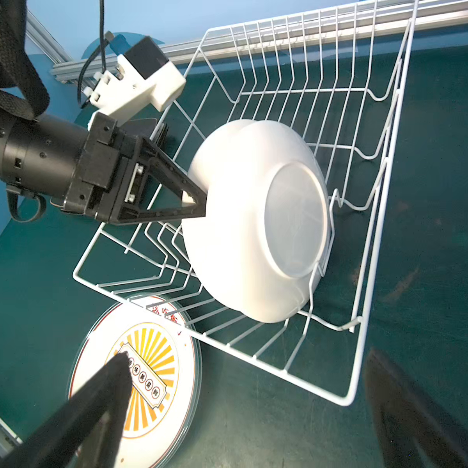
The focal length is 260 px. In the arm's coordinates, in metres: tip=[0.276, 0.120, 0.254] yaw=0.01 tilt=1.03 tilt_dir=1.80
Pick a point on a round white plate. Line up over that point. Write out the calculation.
Round white plate: at (163, 351)
Where the gripper would land: (313, 371)
Error right in the picture ≈ -0.194 m
Error up in the picture ≈ 0.024 m
Picture right, in the arm's axes = (cos(yaw), sin(yaw)) = (cos(0.01), sin(0.01)) = (1.000, 0.010)
Picture up, in the arm's axes = (-sin(yaw), cos(yaw)) = (-0.010, 1.000)
Move = error right × picture right + error up × picture up = -0.194 × (1.000, 0.010) + 0.024 × (-0.010, 1.000) = (-0.194, 0.022) m
Goal = tip + move = (0.276, 0.120) + (-0.194, 0.022) = (0.082, 0.142) m
Distance to move = √((-0.194)² + 0.022²) = 0.195 m
Already lined up (within 0.02 m)? 0.195 ≥ 0.02, so no
